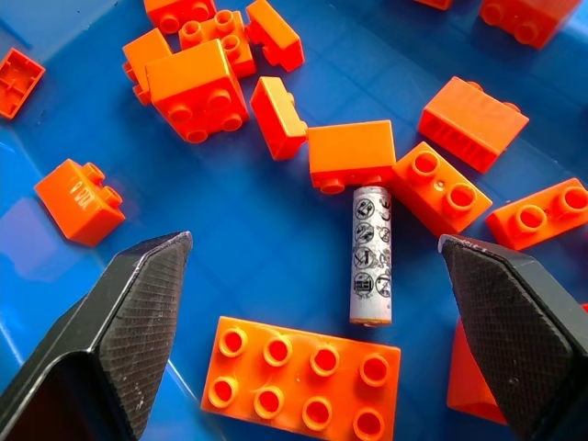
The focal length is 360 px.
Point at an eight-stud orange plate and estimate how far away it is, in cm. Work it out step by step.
Position in the image: (301, 374)
Opposite edges: (208, 366), (396, 400)
Size in the image = √((396 - 208)² + (400 - 366)²) = 191 px
Actual size ≈ 6.0 cm
Distance from the camera = focal length × actual size / size in the image = 360 × 6.0 / 191 = 11.3 cm
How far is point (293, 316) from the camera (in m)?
0.131
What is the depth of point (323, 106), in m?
0.155
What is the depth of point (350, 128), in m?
0.133
